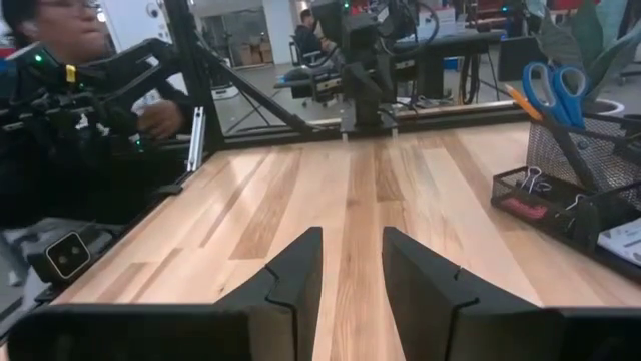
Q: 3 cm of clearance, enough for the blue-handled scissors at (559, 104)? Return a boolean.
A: false
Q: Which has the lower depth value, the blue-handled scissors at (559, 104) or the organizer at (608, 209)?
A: organizer
